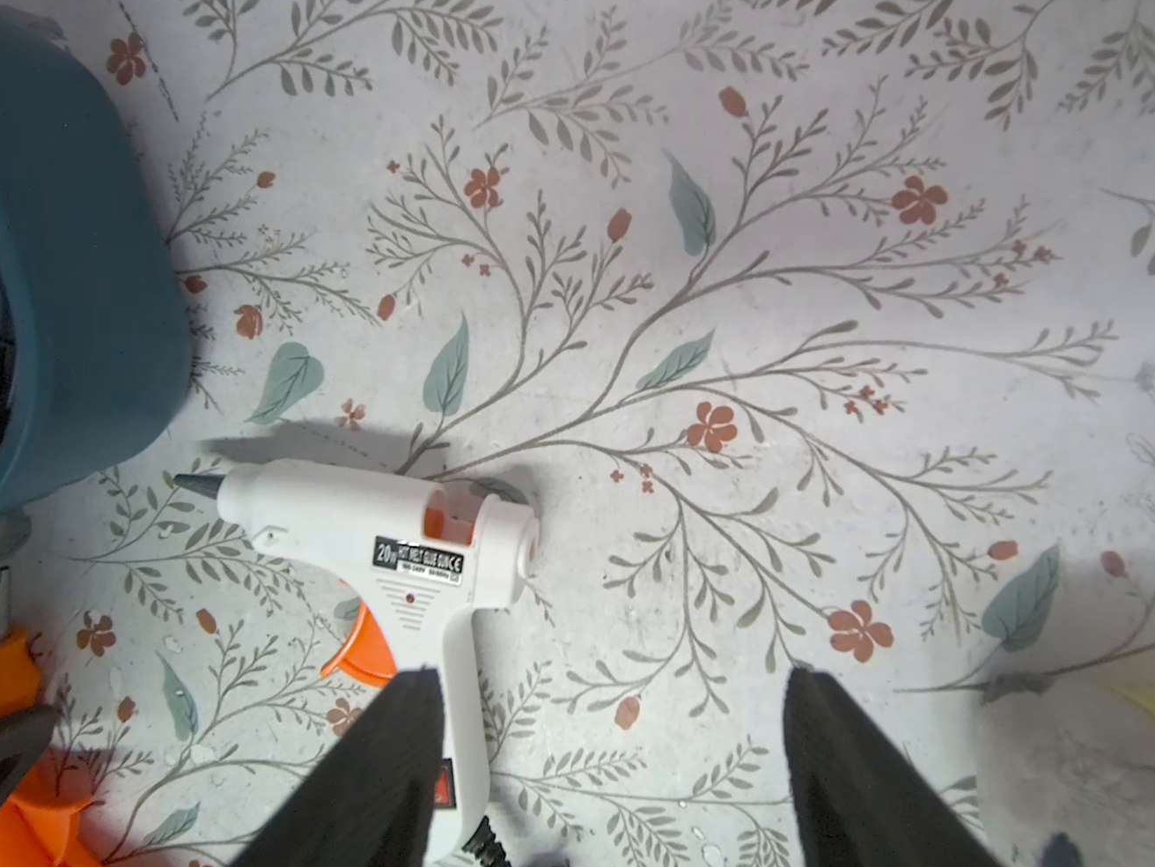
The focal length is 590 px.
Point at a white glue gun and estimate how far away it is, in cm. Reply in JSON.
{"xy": [427, 565], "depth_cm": 18.4}
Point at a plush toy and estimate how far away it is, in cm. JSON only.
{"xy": [1149, 804], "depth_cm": 13.2}
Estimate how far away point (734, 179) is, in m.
0.189
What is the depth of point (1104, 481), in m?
0.178
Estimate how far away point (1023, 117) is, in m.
0.177
